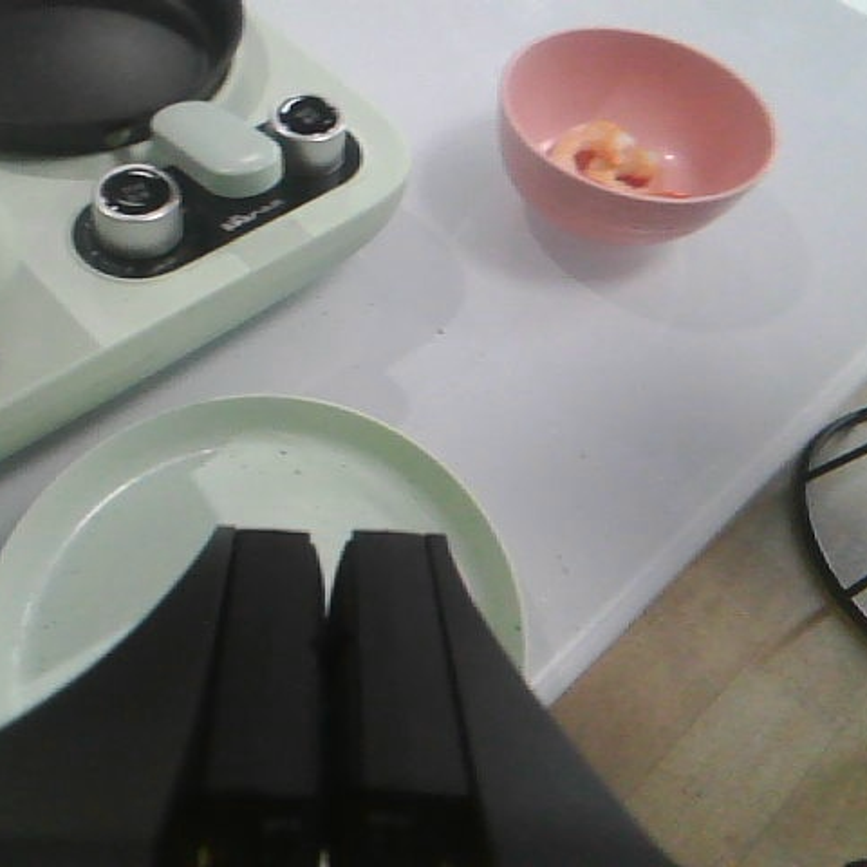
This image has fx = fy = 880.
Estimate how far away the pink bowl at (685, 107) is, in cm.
44.0
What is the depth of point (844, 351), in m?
0.43
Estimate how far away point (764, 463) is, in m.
0.39
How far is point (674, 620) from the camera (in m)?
1.22
